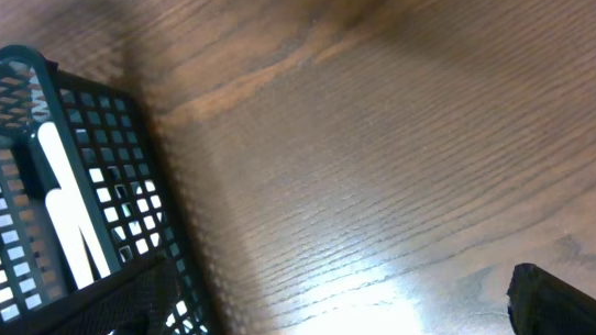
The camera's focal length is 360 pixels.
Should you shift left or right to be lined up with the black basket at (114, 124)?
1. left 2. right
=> 1. left
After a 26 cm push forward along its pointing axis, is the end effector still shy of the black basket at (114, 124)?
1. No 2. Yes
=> 1. No
